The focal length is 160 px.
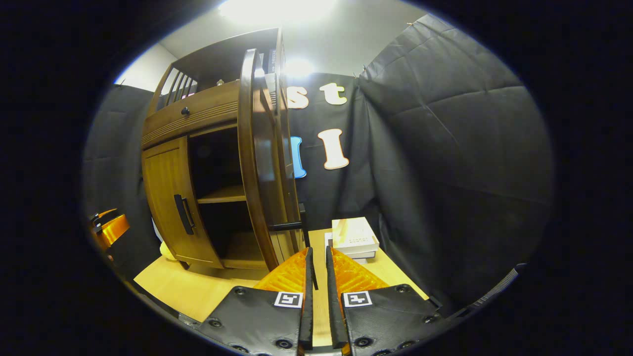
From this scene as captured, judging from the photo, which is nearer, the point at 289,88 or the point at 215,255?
the point at 215,255

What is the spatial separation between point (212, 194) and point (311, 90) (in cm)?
115.8

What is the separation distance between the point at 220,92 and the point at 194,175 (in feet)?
0.97

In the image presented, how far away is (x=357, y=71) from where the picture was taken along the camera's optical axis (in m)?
1.14

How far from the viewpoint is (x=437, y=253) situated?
51.7 cm

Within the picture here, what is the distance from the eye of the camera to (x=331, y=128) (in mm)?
1112

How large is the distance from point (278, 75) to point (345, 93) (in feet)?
3.23

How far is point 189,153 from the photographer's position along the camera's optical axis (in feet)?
1.16

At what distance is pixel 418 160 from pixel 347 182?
582 millimetres

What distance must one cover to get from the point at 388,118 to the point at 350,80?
0.71 metres

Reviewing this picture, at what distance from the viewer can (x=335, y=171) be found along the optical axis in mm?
1125

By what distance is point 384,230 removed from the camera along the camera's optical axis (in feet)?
3.39

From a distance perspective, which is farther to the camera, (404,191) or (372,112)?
(372,112)

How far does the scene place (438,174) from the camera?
52.0 cm

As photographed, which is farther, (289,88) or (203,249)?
(289,88)

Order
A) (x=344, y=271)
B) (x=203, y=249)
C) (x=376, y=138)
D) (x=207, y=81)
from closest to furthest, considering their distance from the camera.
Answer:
(x=344, y=271) → (x=203, y=249) → (x=207, y=81) → (x=376, y=138)

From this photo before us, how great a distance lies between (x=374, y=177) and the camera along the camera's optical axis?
3.467ft

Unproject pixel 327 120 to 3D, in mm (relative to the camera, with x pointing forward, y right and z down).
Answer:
(1110, 71, -523)

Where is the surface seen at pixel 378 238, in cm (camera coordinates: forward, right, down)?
(106.0, 45.6, 48.4)

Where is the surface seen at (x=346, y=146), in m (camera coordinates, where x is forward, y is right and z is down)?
(1.123, 0.214, -0.297)

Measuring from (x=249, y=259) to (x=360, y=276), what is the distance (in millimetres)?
529

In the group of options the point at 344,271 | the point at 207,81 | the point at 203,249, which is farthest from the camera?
the point at 207,81

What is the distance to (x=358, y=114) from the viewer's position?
1108mm
